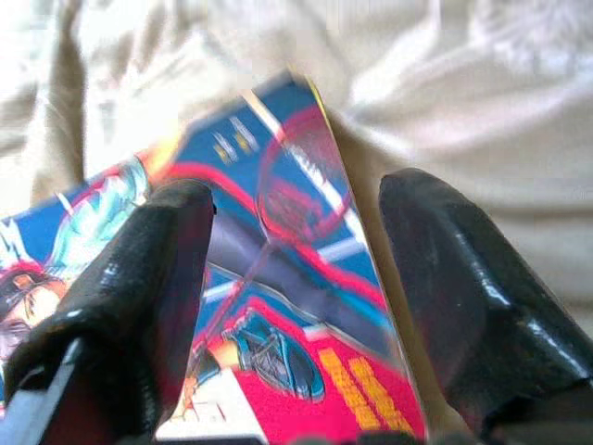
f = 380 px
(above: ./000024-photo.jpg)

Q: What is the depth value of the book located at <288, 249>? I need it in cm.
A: 14.1
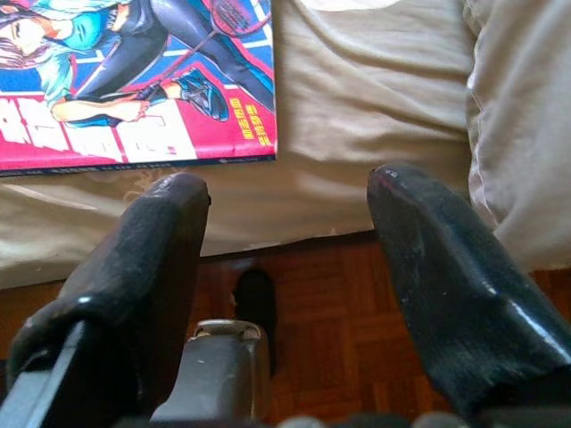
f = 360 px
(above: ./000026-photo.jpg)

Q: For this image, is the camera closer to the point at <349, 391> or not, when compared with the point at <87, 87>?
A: No
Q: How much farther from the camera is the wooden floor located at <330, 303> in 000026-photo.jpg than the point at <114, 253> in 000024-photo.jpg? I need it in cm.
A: 69.3
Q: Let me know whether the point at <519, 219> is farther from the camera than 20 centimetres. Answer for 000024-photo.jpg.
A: No
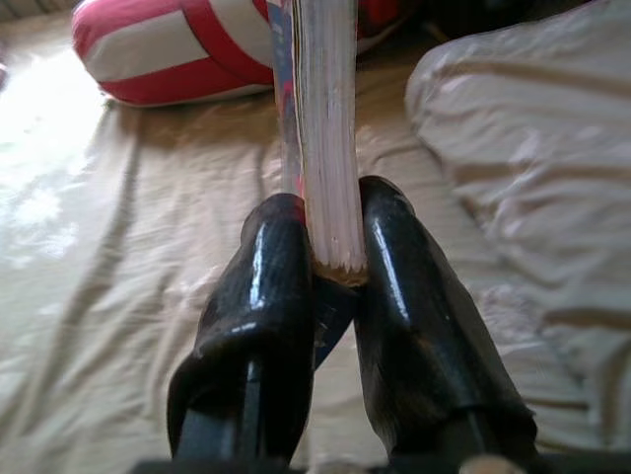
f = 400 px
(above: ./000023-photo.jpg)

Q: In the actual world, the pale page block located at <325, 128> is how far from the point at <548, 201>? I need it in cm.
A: 35.8
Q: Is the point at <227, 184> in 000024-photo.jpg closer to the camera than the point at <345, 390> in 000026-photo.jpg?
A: Yes
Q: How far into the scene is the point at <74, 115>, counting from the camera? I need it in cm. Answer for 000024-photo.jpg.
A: 22.7
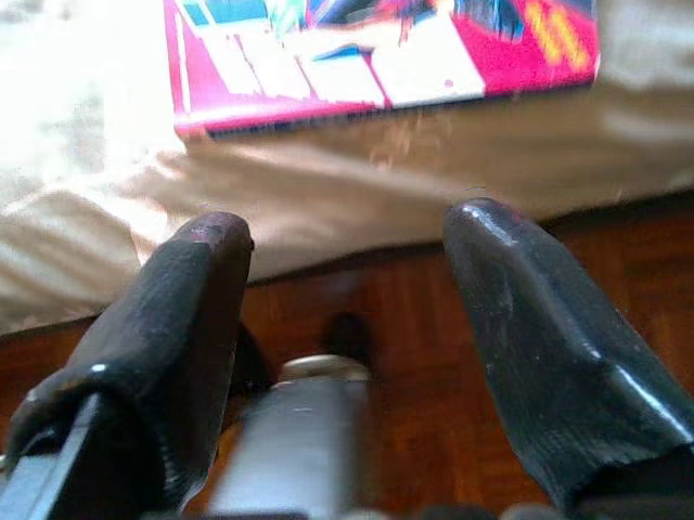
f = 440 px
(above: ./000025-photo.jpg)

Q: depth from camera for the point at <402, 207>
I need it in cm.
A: 26.5
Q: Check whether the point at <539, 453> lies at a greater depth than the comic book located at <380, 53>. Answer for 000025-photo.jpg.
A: No
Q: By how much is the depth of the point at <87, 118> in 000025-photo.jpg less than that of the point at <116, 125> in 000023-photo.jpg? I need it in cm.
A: 50.3
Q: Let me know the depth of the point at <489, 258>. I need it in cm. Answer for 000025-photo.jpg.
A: 7.7
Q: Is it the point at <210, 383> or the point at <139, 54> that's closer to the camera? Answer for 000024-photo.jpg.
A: point at <210, 383>
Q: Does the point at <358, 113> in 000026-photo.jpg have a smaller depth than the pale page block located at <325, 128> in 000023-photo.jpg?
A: No
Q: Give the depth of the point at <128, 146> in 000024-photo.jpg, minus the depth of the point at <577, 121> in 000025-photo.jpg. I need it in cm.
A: -4.2
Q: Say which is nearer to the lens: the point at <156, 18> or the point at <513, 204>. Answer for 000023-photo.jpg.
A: point at <513, 204>
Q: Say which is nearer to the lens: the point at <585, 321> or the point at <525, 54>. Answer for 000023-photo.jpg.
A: point at <585, 321>
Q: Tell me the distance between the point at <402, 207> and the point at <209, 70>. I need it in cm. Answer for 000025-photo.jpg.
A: 13.6
